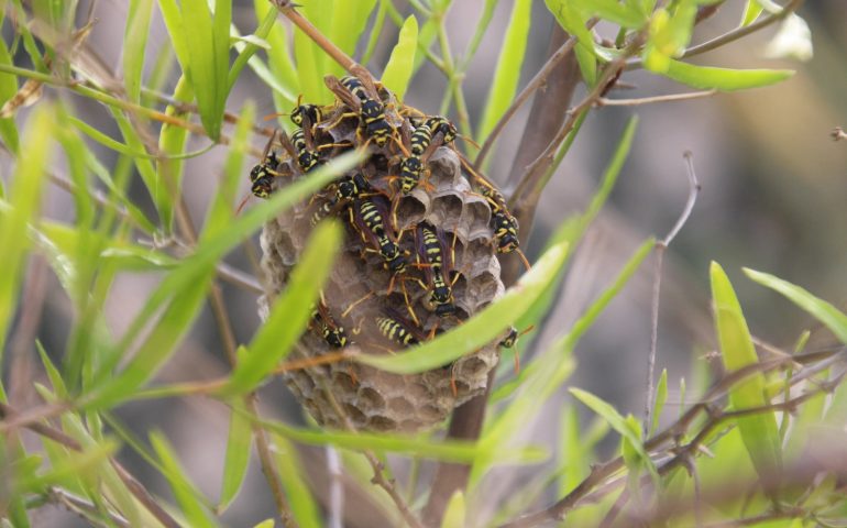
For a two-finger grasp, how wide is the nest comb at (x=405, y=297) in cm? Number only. 4.3
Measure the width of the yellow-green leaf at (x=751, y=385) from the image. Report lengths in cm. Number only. 0.6
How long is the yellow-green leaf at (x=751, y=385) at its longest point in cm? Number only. 3.6
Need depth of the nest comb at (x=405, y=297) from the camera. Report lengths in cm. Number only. 26.6
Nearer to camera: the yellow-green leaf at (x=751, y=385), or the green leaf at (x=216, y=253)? green leaf
